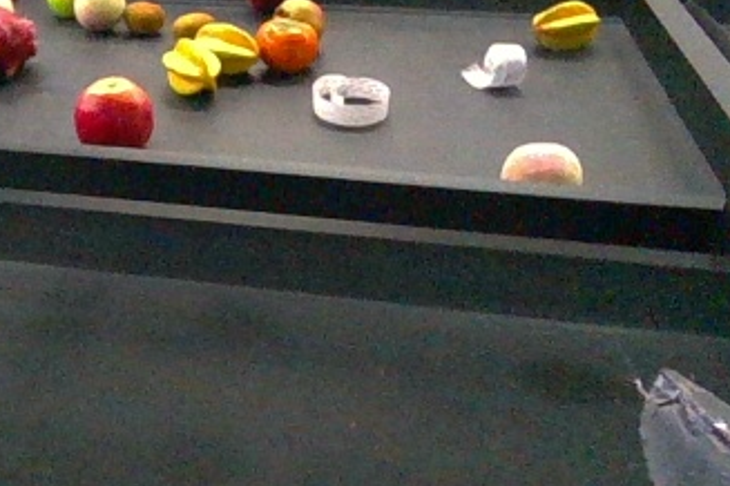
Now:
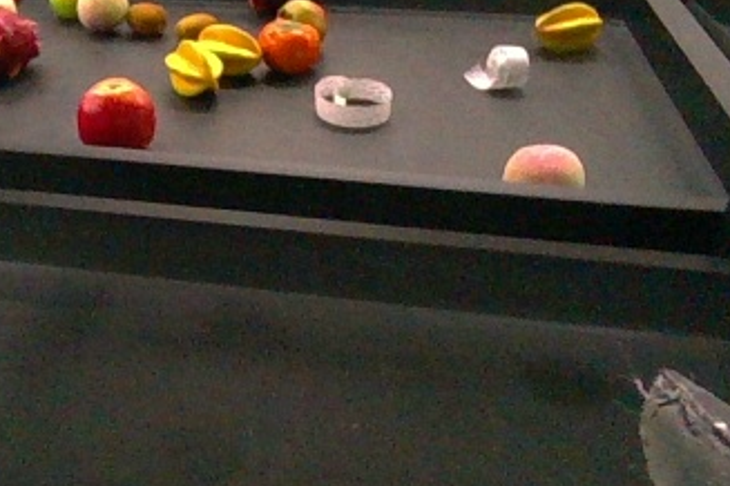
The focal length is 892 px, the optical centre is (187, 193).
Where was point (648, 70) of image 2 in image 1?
[645, 68]
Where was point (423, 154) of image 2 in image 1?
[420, 153]
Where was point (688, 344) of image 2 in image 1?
[687, 342]
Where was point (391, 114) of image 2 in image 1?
[389, 113]
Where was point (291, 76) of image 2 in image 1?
[289, 75]
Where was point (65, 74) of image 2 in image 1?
[63, 73]
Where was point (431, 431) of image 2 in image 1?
[430, 430]
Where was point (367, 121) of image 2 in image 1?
[365, 119]
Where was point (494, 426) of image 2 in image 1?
[493, 425]
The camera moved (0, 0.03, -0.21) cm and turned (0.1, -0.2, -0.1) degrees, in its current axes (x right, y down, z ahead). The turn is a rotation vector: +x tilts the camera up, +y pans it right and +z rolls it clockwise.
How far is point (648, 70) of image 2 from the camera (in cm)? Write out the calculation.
Same point in image 1: (645, 68)
Lens distortion: small
Corrected for the turn = (645, 68) rotated by (-0.1, 0.2, 0.1) degrees = (649, 70)
Shift in x = 649 − 648 = 1 px, too small to triangulate
Estimated depth ≈ 128.0 cm
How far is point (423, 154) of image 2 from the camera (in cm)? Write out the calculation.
Same point in image 1: (420, 153)
Lens distortion: small
Corrected for the turn = (420, 153) rotated by (-0.1, 0.2, 0.1) degrees = (423, 155)
Shift in y = 155 − 154 = 1 px, too small to triangulate
Estimated depth ≈ 107.5 cm
